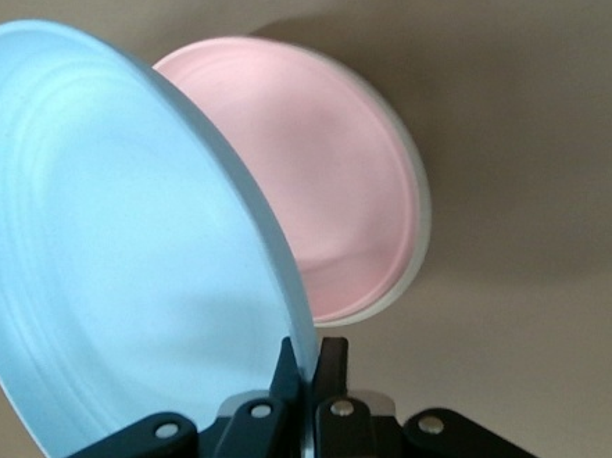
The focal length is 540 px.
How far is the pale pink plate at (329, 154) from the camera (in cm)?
31.5
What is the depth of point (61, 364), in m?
0.245
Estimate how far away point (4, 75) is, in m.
0.196
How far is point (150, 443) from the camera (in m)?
0.104
